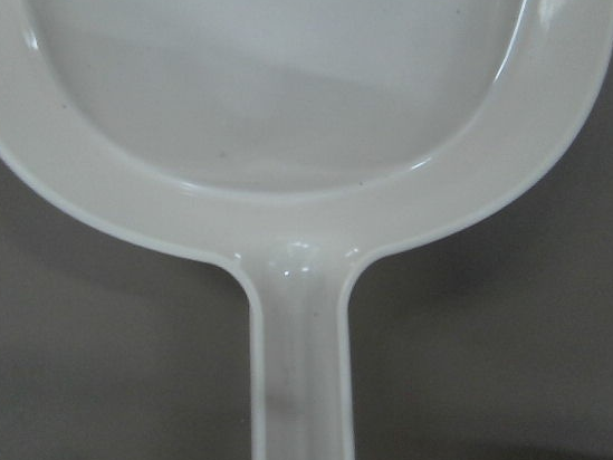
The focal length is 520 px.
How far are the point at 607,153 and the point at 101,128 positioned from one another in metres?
0.216

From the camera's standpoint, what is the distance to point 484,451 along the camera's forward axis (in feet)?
0.816

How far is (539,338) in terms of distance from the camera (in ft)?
0.803

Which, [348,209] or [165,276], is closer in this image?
[348,209]

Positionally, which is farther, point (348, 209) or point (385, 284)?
point (385, 284)

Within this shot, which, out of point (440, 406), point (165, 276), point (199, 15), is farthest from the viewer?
point (440, 406)

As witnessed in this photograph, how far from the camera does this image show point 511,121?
0.676ft

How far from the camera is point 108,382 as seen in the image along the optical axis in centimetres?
22.9

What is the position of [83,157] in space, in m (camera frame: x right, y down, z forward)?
(-0.083, -0.027, 0.190)

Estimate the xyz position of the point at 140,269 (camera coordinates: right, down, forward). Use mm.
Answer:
(-72, 17, 223)

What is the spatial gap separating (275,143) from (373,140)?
0.127 feet

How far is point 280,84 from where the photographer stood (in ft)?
0.646

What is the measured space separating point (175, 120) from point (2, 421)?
157mm

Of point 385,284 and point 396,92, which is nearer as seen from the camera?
point 396,92

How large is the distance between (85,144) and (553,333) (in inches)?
8.62

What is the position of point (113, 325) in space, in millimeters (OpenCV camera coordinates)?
(-85, 42, 225)

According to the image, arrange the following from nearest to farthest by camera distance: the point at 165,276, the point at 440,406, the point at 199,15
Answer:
the point at 199,15, the point at 165,276, the point at 440,406

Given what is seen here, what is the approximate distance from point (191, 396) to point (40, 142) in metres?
0.125

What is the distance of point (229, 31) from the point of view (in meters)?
0.191

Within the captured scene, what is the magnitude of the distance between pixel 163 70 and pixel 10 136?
2.32 inches

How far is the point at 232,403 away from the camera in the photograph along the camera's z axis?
234 mm

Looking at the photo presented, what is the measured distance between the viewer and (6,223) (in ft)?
0.705

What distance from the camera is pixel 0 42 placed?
182 millimetres
